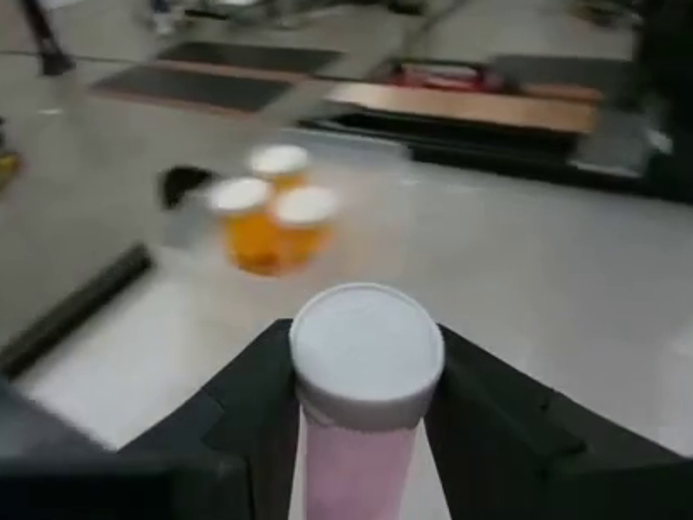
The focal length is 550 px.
Q1. What depth does the camera see pixel (363,241) at? Tell me briefly.
A1. Approximately 416 mm.

Q2. distance camera pixel (0,66)
Tell me briefly.
A2. That's 3955 mm.

Q3. Estimate how far from the lens pixel (319,451) is. Tell me briefly.
A3. Somewhere near 95 mm.

Q4. Tell me if pixel (205,334) is beyond 900 mm from the camera. Write 1 for yes and 0 for no.
A4. 0

Q5. I'd like the distance from the camera to pixel (185,168). Tell me briefly.
A5. Looks like 516 mm.

